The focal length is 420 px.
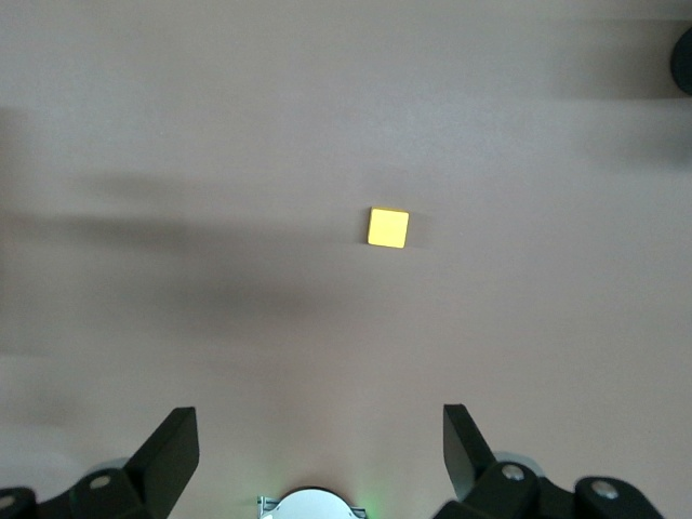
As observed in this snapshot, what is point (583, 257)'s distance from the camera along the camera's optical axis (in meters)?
0.617

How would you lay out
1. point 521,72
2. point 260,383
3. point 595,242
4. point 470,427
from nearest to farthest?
point 470,427 < point 521,72 < point 595,242 < point 260,383

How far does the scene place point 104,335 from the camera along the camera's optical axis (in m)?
0.666

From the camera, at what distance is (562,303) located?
632 millimetres

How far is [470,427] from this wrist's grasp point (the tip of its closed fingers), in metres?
0.060

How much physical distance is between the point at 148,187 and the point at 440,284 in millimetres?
458

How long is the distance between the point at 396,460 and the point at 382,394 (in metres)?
0.124

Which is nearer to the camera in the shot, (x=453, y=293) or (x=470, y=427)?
(x=470, y=427)

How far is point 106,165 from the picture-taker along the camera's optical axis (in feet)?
2.005

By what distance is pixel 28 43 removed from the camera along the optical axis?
57.9cm

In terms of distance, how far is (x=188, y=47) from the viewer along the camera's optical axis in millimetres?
574

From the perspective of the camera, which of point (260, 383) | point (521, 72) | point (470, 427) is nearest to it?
point (470, 427)

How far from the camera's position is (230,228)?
0.625 m

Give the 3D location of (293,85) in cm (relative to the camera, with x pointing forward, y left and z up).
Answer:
(58.1, 7.7, 24.4)

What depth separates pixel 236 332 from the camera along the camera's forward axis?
65.8 centimetres

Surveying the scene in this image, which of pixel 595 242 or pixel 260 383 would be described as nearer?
pixel 595 242

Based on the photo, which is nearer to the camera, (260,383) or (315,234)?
(315,234)

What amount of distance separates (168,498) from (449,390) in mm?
601

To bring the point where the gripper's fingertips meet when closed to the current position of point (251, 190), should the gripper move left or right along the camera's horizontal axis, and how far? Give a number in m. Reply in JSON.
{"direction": "left", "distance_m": 0.131}

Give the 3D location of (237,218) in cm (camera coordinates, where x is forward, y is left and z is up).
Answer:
(62.2, 16.5, 6.3)

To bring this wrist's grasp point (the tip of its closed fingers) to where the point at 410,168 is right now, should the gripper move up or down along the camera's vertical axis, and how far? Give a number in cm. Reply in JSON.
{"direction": "up", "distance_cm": 19.3}

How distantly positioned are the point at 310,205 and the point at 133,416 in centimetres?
46.5

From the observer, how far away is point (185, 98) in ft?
1.931

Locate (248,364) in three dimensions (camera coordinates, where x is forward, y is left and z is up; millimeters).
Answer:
(669, 161, -166)

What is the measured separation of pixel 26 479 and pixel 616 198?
1.069m

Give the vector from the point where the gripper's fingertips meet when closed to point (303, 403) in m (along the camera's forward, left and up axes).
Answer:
(0.516, 0.063, -0.172)

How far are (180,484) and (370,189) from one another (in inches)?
20.21
